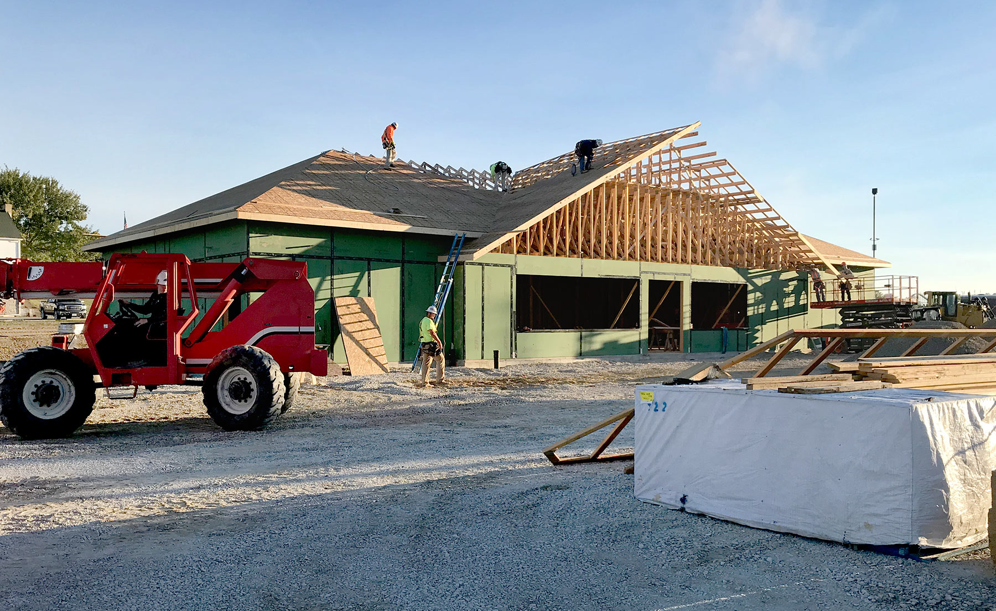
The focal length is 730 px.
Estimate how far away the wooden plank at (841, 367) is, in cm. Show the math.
Endpoints: (827, 366), (858, 368)
Real size ≈ 29.6 cm
Size in pixels = √((858 − 827)² + (368 − 366)²) = 31 px
Depth = focal length × real size ÷ size in pixels = 730 × 29.6 ÷ 31 = 697.0 cm
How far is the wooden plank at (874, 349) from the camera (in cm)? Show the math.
Endpoints: (860, 359), (887, 337)
Real size ≈ 36.8 cm
Size in pixels = √((887 − 860)² + (359 − 337)²) = 35 px
Depth = focal length × real size ÷ size in pixels = 730 × 36.8 ÷ 35 = 767.5 cm
